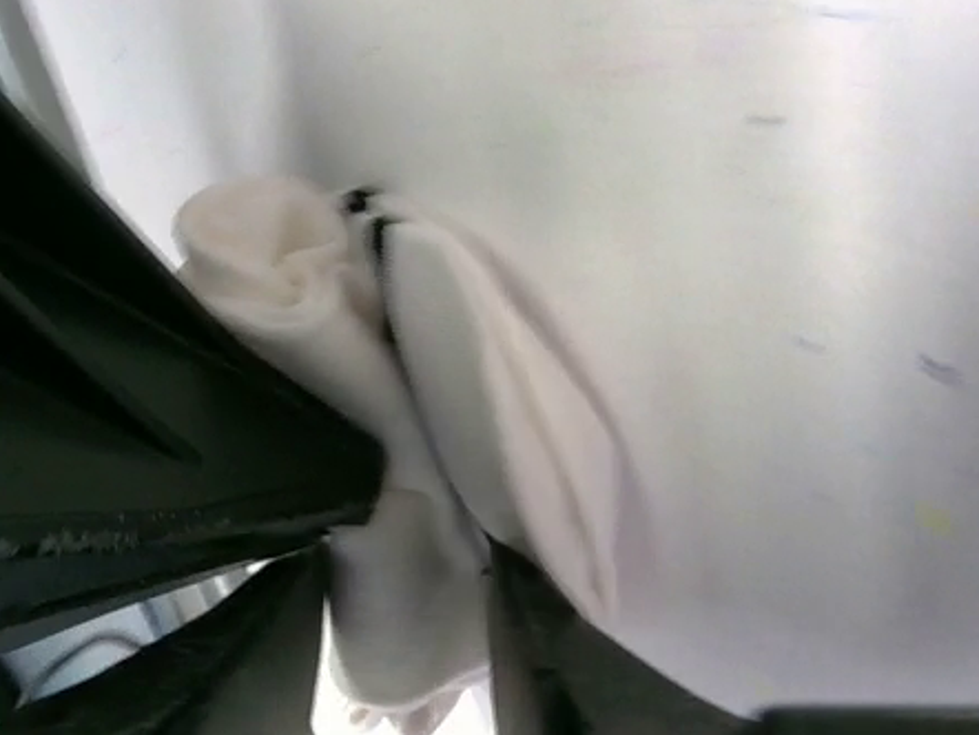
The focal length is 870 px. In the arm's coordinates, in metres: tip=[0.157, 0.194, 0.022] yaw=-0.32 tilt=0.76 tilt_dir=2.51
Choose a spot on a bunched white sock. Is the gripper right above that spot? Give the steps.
Bunched white sock: pixel (483, 377)
Going straight down, the gripper lands at: (405, 559)
Offset right in the picture ≈ 0.011 m
Offset up in the picture ≈ 0.040 m
Picture right, in the arm's axes = (cos(yaw), sin(yaw)) = (cos(-0.32), sin(-0.32)) = (0.949, -0.315)
Picture up, in the arm's axes = (-sin(yaw), cos(yaw)) = (0.315, 0.949)
Move = offset right × picture right + offset up × picture up = 0.011 × (0.949, -0.315) + 0.040 × (0.315, 0.949) = (0.023, 0.034) m
New position = tip + move = (0.157, 0.194) + (0.023, 0.034) = (0.180, 0.228) m
Distance to move = √(0.023² + 0.034²) = 0.041 m
Lined up (within 0.02 m)? 0.041 ≥ 0.02, so no
